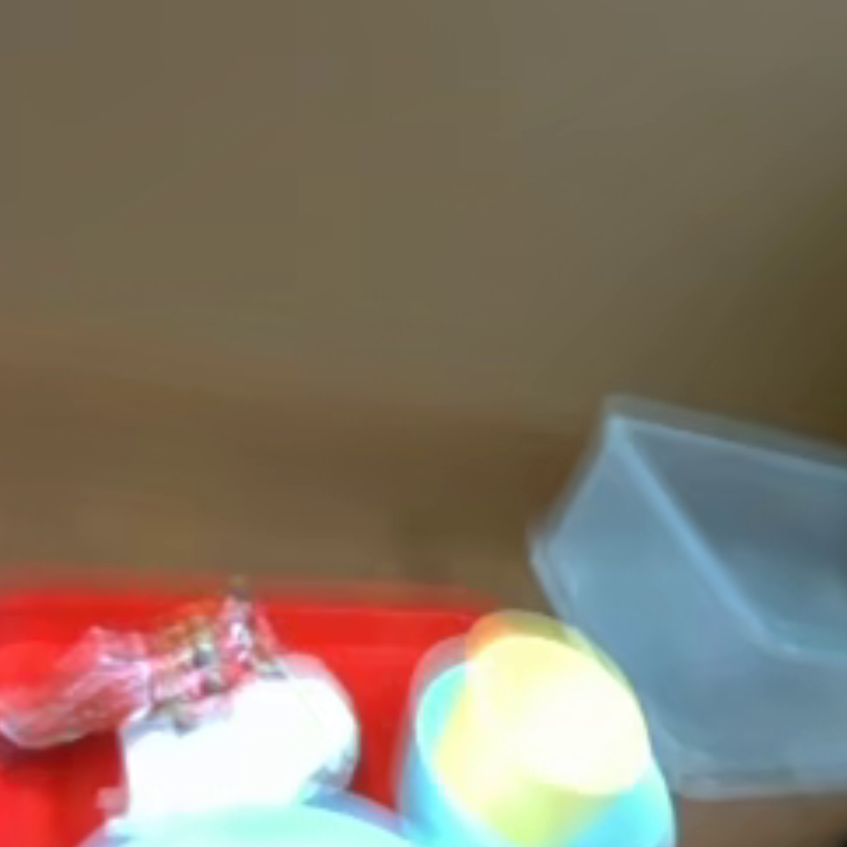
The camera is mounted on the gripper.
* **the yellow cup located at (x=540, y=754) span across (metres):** 0.082
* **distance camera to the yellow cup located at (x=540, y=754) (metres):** 0.402
